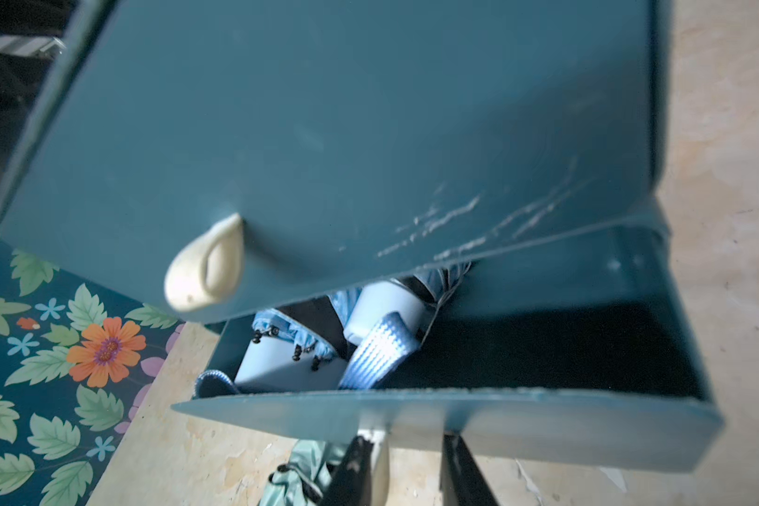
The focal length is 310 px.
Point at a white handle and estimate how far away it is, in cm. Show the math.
Pixel: (204, 275)
Endpoints: (191, 242), (231, 295)
Size in the image = √((231 − 191)² + (295 − 242)²) = 66 px
True size ≈ 1.4 cm
Distance = focal length × true size / size in the image = 310 × 1.4 / 66 = 6.6 cm
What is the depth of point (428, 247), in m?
0.07
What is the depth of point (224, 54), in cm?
4.7
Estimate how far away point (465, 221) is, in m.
0.06
